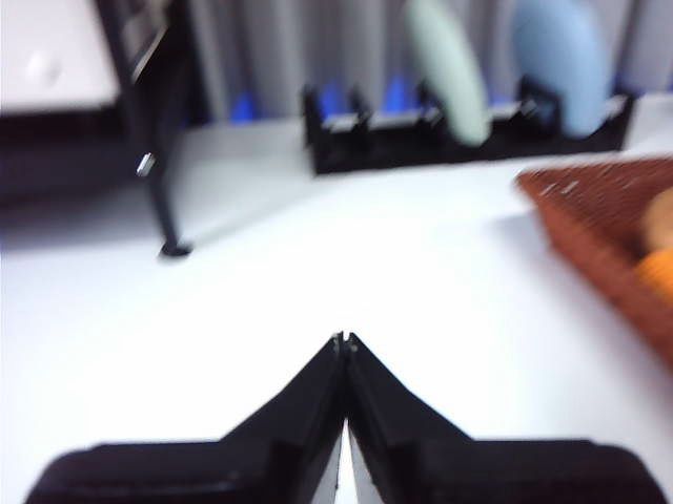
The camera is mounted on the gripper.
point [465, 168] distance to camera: 0.591 meters
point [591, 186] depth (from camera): 0.435 meters
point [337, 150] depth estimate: 0.589 meters
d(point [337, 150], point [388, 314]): 0.287 meters
